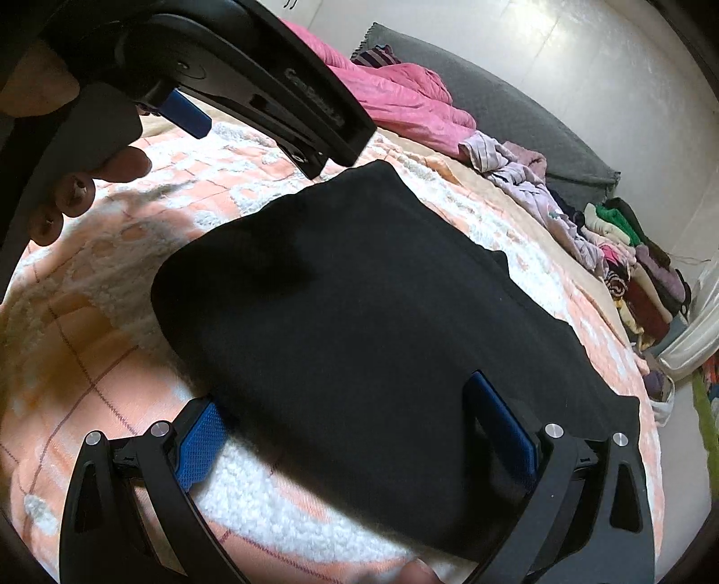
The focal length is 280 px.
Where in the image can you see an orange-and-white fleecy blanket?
(90, 279)

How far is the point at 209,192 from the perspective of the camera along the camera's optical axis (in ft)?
0.56

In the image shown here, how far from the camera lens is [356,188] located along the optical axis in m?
0.18

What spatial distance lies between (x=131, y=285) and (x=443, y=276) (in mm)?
179

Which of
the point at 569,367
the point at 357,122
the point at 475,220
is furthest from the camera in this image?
the point at 475,220

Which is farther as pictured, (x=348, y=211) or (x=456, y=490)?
(x=348, y=211)

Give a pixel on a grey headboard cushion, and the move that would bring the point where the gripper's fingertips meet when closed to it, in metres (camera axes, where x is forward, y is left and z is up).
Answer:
[517, 112], offset (1.193, -1.079, 1.267)

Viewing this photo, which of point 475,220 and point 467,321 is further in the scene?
point 475,220

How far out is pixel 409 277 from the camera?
0.15m

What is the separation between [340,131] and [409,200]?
14.8 cm

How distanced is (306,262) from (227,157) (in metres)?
0.17

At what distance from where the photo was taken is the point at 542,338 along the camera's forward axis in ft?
0.62

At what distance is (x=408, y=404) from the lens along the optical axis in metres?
0.10

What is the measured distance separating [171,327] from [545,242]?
760 mm

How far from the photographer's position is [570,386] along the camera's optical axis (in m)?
0.17

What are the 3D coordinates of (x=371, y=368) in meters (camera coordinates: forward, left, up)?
(0.104, -0.006, -0.028)

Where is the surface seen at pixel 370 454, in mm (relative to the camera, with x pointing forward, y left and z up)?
(83, -5, -54)

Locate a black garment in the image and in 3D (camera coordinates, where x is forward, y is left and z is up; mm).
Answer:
(360, 306), at (120, -1, -5)

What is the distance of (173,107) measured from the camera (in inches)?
4.46

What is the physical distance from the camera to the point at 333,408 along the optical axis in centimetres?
8.9
